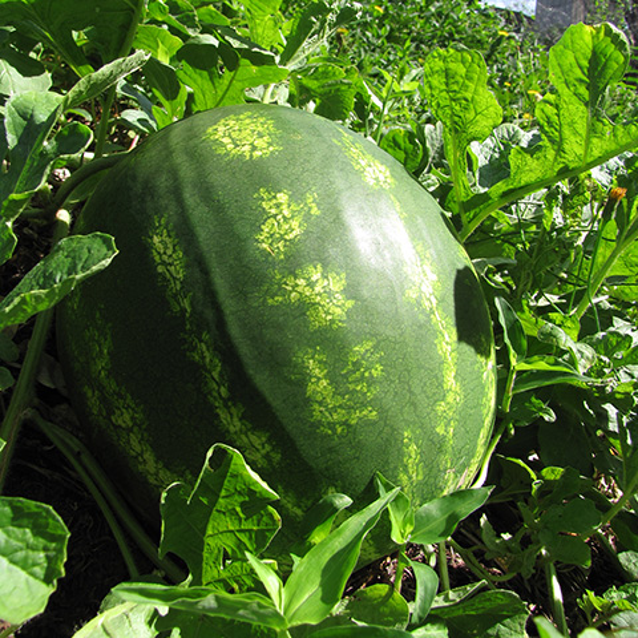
The straight-line distance between the large broad leaf at (460, 108) and the plant stem at (105, 495) is 33.5 centimetres.
The watermelon is roughly 25.5 centimetres across.
The straight-line distance between the watermelon at (277, 315) and the green leaf at (205, 602) is 16.8 centimetres.
